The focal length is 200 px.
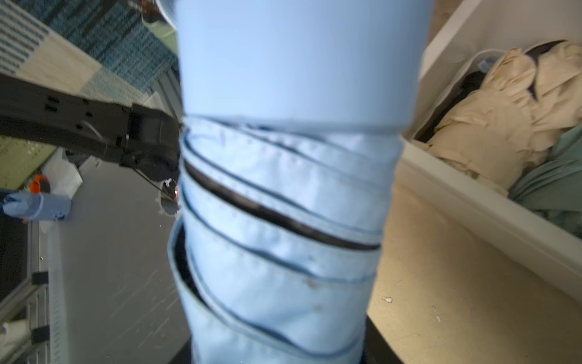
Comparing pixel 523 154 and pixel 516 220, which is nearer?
pixel 516 220

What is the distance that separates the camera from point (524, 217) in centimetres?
12.1

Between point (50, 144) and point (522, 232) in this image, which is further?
point (50, 144)

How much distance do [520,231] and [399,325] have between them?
0.171 metres

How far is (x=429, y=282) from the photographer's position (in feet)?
0.784

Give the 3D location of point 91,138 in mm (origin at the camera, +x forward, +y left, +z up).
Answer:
(230, 221, 45)

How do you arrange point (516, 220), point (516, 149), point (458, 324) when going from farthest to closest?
1. point (458, 324)
2. point (516, 149)
3. point (516, 220)

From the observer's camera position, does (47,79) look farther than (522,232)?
Yes

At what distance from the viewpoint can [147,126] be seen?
27.3 centimetres

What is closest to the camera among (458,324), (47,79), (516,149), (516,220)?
(516,220)

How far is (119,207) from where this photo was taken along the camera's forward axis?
1.538 feet

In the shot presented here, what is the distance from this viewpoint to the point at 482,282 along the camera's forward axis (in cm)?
22.3

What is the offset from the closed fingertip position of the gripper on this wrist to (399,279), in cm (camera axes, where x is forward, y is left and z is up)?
(15.5, -13.7, -6.2)

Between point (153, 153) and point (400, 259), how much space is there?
1.120ft

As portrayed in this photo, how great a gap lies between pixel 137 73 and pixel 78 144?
394mm

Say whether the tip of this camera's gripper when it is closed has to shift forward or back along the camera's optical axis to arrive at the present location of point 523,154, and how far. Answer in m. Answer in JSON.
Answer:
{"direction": "forward", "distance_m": 0.080}

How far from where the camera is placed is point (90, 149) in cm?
23.6

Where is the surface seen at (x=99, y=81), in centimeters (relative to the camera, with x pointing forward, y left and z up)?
(49.3, 45.6, 22.5)

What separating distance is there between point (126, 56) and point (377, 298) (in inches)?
27.16

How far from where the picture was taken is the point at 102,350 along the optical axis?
37.6cm

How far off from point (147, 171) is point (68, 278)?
42.2cm

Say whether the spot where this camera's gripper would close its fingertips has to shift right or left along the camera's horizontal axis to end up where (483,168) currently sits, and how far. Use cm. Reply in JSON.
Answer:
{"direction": "right", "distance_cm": 17.0}

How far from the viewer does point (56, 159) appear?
62.7 centimetres

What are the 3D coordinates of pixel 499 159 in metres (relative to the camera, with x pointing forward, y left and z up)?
(0.177, -0.184, 0.017)

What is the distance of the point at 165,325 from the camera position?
34.5 centimetres

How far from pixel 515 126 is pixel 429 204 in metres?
0.111

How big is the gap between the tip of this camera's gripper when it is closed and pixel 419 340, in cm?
23.0
